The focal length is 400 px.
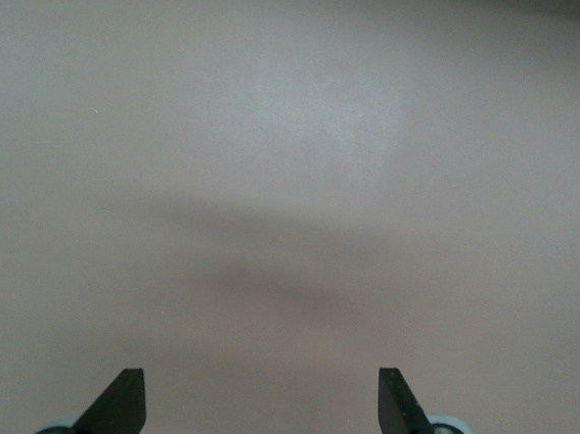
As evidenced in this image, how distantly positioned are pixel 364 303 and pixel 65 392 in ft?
1.505

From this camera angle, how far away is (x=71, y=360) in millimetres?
568

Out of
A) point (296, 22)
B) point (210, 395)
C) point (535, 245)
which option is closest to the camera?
point (296, 22)

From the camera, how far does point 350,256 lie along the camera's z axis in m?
0.542

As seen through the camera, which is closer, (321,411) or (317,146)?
(317,146)

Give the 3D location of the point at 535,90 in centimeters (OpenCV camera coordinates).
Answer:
(31.4, -16.2, 50.8)

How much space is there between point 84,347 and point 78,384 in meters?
0.060

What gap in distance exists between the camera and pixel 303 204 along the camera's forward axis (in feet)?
1.749

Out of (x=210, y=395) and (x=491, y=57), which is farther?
(x=210, y=395)

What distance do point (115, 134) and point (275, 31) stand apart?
0.248 meters

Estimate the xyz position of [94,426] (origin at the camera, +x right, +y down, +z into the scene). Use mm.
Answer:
(-57, 61, 112)

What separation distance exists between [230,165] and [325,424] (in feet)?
1.312

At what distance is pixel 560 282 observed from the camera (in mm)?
543

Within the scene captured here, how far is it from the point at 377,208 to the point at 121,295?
376 millimetres

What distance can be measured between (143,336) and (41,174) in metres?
0.264

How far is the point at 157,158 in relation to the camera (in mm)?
527

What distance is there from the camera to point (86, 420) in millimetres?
114

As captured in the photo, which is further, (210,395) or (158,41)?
(210,395)

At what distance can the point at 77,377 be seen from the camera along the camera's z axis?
0.571 m

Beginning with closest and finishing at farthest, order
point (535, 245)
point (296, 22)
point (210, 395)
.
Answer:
point (296, 22) < point (535, 245) < point (210, 395)

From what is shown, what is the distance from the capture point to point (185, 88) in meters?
0.514

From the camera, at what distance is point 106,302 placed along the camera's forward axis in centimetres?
55.5

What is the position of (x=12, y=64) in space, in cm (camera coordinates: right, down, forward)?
(-35.9, -19.8, 51.2)
